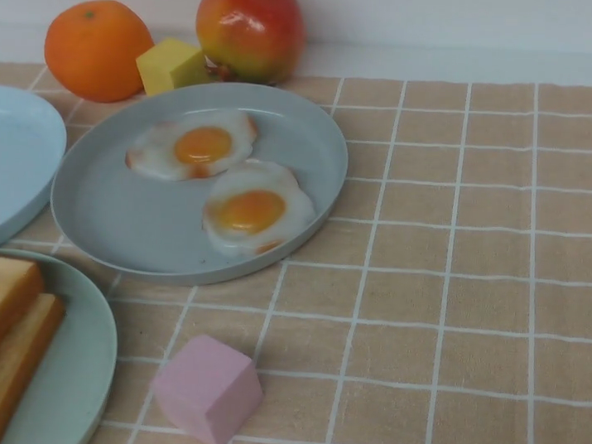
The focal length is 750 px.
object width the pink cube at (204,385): 0.046m.
